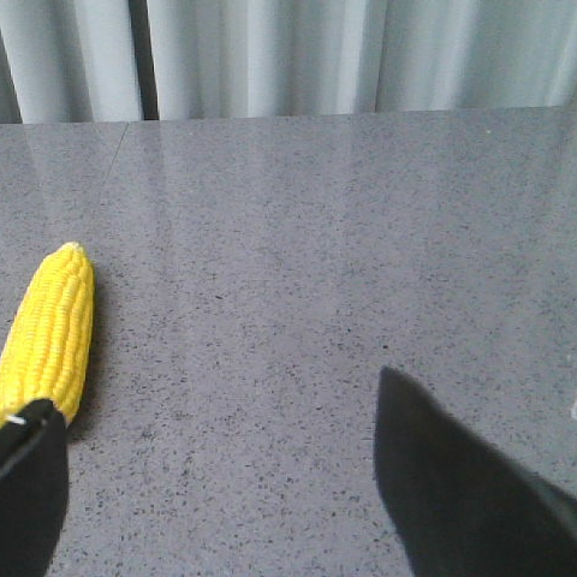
If the hand keeps moving straight where it points, how far until the fingertips are level with the corn? (in cm)
20.0 centimetres
to reach the corn do the jaws go right? Reply YES or NO.
NO
